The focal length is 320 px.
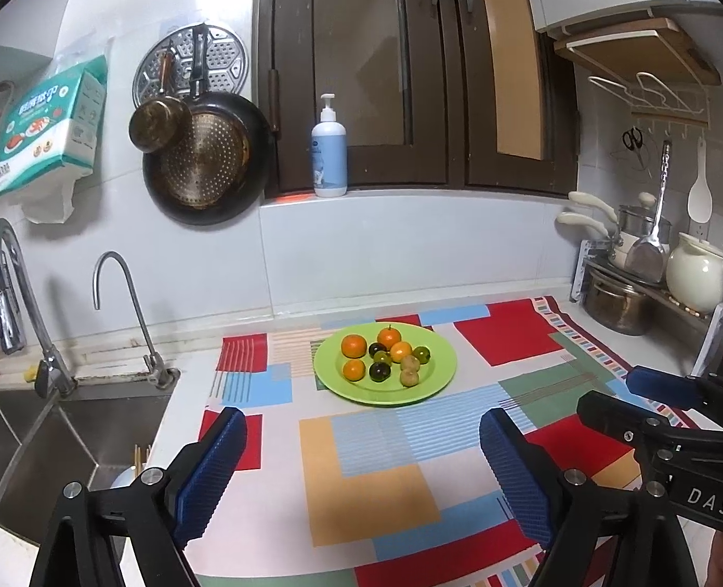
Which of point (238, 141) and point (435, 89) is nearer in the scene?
point (238, 141)

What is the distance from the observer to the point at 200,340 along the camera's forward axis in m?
0.549

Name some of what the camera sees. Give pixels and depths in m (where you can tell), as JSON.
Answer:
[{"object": "white kettle", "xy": [697, 279]}, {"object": "colourful patchwork mat", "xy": [378, 490], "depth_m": 0.283}, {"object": "green plate", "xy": [440, 376], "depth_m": 0.438}, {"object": "pan", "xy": [206, 163], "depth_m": 0.415}, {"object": "pump bottle", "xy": [328, 150], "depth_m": 0.494}, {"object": "steel sink", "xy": [54, 438]}]

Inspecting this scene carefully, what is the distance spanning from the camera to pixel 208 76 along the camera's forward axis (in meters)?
0.392

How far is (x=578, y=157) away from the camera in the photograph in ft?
2.102

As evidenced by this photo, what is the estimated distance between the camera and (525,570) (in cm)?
17.3

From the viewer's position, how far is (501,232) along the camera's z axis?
611mm

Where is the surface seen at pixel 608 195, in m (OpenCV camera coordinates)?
(0.628, -0.270, 0.612)

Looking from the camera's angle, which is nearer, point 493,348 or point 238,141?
point 238,141

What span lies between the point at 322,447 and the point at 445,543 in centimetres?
18.1

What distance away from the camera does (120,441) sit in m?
0.456

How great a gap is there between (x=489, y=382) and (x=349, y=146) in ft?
1.580

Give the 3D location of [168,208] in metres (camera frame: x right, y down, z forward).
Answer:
(-0.312, -0.145, 0.440)

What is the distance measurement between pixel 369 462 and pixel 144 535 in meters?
0.313

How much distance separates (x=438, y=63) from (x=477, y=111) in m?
0.131

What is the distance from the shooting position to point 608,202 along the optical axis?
619mm

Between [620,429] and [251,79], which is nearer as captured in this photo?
[620,429]

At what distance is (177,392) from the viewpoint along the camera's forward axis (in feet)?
1.424
